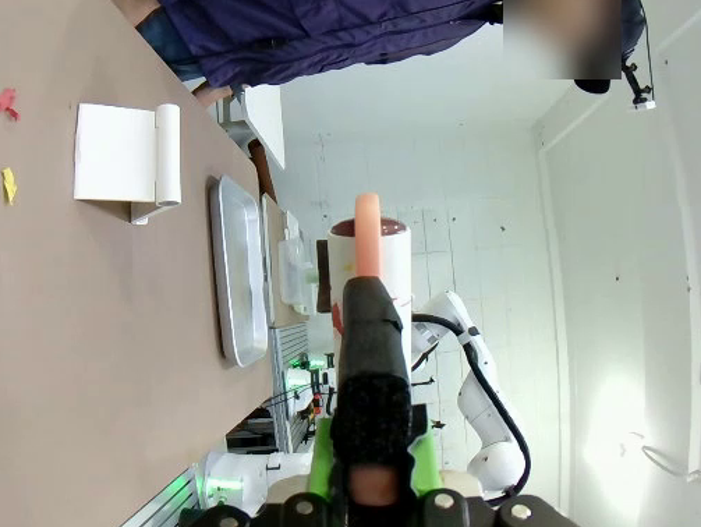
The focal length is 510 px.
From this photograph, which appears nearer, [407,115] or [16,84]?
[16,84]

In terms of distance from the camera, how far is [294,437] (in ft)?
7.395

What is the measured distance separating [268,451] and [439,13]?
1973 mm

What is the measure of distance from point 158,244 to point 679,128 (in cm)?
242.9

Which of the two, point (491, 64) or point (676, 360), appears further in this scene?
point (491, 64)

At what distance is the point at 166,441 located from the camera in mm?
595

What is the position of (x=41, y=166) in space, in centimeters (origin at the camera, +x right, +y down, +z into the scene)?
(-27.2, -8.8, 38.4)

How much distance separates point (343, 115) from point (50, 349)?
365.0 cm

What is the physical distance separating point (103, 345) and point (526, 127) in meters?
3.999

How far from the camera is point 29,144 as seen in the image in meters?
0.367

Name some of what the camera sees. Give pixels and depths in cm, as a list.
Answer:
- white roller (396, 260): 22.9 cm

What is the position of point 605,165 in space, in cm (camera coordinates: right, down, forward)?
(159.6, -62.2, 286.0)

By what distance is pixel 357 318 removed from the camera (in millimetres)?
150

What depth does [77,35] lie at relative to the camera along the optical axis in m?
0.441

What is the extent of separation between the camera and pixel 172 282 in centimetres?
67.6

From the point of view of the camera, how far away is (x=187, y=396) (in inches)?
27.04

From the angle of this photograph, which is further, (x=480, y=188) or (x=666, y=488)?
(x=480, y=188)

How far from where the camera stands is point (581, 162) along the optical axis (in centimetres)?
318.5
